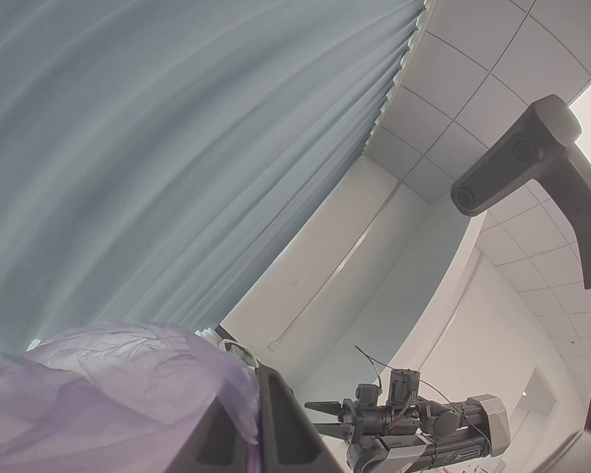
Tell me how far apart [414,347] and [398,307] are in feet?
1.48

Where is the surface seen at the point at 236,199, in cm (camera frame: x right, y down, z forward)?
(-21.8, -14.3, 86.8)

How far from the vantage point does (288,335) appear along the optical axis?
224.0 cm

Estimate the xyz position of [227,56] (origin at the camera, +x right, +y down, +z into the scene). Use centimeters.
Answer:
(-12.6, -38.2, 41.5)

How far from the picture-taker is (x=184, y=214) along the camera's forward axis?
621 mm

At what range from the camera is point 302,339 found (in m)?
2.25

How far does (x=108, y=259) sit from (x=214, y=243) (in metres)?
0.47

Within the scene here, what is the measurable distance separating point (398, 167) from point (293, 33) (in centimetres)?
238.0

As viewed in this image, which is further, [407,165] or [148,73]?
[407,165]

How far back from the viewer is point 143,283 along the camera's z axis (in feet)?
2.19

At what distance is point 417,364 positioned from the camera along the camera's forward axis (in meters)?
2.17

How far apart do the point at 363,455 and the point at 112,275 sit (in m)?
0.72

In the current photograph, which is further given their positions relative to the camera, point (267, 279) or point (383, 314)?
point (267, 279)

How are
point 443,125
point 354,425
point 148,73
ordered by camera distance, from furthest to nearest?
point 443,125 → point 354,425 → point 148,73

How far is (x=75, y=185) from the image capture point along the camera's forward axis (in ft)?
1.06

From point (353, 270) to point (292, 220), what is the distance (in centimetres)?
99.1

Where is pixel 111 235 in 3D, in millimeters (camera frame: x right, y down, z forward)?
(-371, -7, 391)

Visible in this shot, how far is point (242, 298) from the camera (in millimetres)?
2245

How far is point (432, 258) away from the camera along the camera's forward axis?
1736mm

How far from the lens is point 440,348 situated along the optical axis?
2235 mm

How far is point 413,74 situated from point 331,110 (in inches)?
49.92

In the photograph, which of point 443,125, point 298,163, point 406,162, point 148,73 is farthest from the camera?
point 406,162

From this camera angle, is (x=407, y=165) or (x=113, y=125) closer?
(x=113, y=125)
